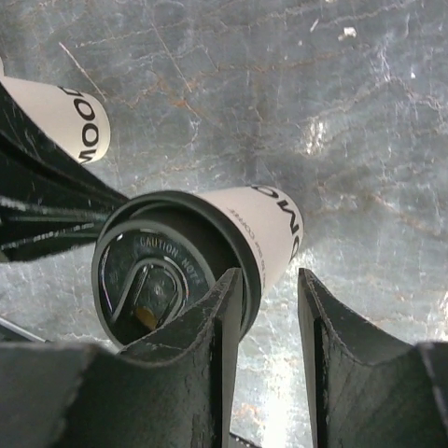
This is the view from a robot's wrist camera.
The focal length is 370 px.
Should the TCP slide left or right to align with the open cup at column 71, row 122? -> Left.
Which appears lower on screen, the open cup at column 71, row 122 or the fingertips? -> The fingertips.
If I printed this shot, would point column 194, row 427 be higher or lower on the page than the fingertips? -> Lower.
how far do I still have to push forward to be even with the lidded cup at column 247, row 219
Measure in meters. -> Approx. 0.037 m.
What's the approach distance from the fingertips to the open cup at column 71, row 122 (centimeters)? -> Approx. 16.0 cm.
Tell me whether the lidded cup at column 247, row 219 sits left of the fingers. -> Yes.
